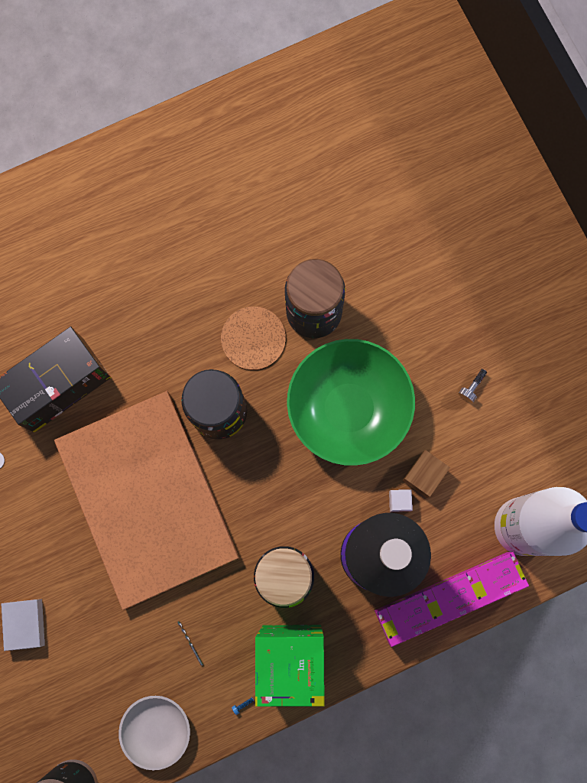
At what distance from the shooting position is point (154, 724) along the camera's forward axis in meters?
1.23

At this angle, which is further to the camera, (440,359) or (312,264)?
(440,359)

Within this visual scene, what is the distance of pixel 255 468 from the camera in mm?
1283

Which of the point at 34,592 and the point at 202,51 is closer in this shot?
the point at 34,592

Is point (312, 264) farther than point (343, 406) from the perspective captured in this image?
No

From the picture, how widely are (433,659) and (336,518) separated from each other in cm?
81.5

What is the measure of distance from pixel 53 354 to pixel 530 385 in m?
0.62

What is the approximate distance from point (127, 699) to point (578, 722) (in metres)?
1.08

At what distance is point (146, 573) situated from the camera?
1.24 m

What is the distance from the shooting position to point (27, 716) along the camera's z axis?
1234mm

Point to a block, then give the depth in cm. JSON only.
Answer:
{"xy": [426, 474], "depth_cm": 124.7}

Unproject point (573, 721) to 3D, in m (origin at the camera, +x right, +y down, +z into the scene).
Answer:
(0.557, 0.656, 1.937)

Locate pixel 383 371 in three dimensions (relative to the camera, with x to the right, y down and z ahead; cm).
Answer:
(11.8, -2.7, 128.0)

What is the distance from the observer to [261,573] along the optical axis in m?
1.12

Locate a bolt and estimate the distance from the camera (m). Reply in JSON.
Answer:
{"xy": [472, 388], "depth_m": 1.281}

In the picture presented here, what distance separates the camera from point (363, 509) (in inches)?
50.10

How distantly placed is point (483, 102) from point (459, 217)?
0.569 feet

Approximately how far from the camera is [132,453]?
1265 millimetres

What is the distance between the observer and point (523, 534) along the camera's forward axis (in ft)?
3.65
